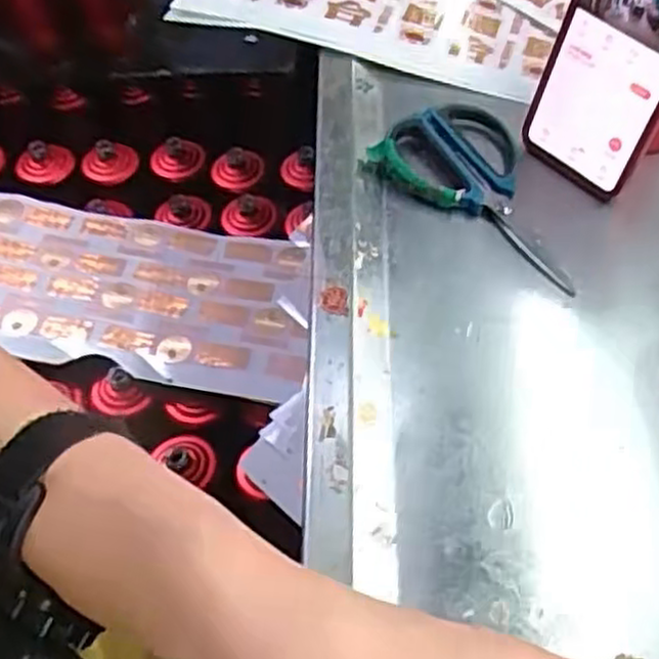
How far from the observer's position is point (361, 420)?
0.396 m

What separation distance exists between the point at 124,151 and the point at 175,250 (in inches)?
8.94

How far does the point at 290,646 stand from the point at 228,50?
43.45 inches

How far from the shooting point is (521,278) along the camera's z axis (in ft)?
1.468

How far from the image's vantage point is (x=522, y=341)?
42.4cm

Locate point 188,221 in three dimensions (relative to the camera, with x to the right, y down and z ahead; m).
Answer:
(-0.188, -0.145, 1.068)

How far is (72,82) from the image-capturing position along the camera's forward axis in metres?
1.218

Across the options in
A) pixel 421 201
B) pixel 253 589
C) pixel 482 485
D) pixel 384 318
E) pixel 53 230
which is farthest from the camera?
pixel 53 230

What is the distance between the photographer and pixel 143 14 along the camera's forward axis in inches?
46.43

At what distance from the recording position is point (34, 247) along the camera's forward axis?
1.016 metres

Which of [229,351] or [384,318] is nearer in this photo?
[384,318]

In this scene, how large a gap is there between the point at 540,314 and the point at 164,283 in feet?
2.066

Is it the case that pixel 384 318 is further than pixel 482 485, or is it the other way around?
pixel 384 318

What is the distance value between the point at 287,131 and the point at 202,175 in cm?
16.6

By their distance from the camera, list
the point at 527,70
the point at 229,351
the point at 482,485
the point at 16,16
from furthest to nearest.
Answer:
the point at 16,16, the point at 229,351, the point at 527,70, the point at 482,485

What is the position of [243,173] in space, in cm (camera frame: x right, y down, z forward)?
(-11.8, -21.8, 110.2)

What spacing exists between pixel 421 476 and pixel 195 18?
397mm

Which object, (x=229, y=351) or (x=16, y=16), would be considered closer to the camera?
(x=229, y=351)

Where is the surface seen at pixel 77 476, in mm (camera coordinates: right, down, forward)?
(-80, 47, 251)

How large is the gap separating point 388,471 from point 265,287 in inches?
23.78

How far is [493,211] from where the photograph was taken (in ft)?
1.574

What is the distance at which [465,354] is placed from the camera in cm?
42.3

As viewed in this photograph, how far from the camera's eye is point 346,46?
578 mm
